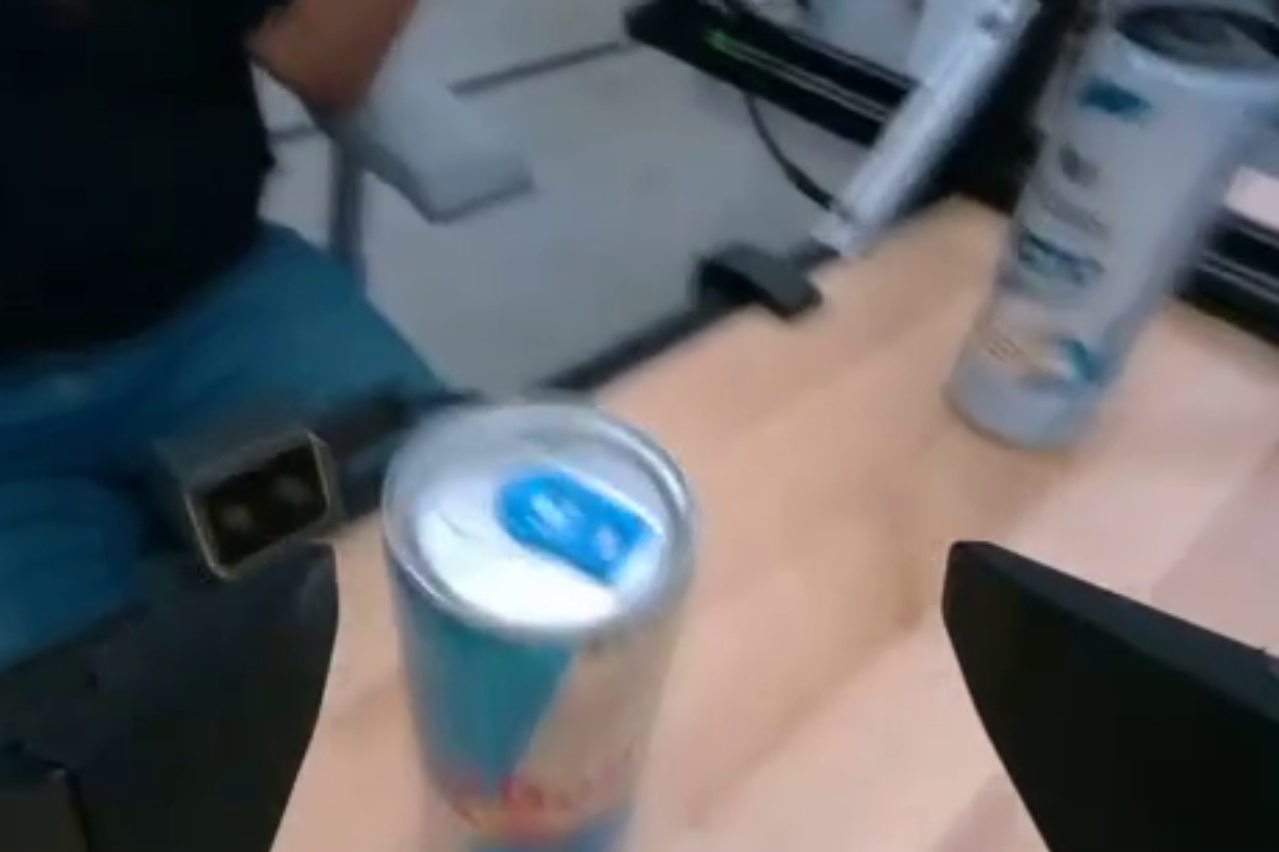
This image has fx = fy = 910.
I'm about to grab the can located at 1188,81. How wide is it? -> 60 millimeters
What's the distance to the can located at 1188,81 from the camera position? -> 263 millimeters
